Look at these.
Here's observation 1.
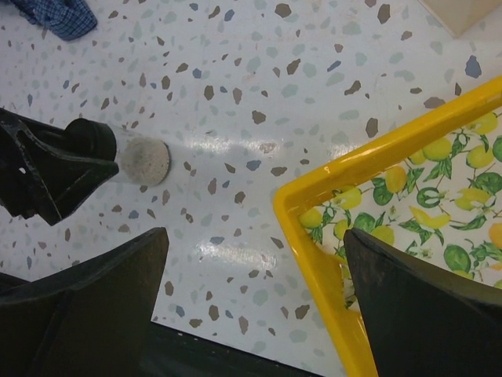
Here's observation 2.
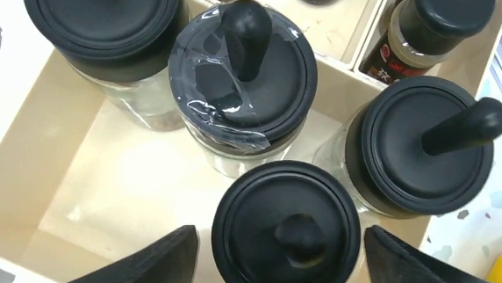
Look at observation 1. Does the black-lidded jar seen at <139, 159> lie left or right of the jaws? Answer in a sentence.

The answer is left.

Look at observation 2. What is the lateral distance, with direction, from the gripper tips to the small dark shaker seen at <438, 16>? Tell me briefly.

Close to 75 mm to the right.

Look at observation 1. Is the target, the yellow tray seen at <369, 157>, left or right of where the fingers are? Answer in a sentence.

It's right for the yellow tray seen at <369, 157>.

